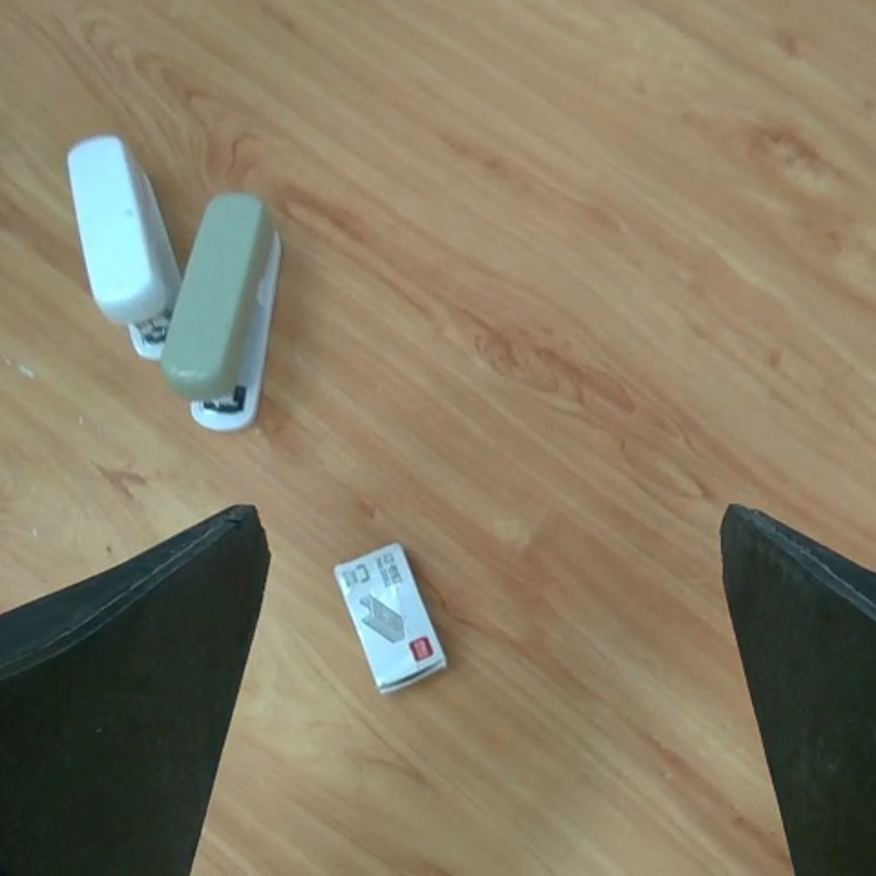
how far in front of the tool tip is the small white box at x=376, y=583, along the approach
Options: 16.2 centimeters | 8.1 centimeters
8.1 centimeters
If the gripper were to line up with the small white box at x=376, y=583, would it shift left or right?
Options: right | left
left
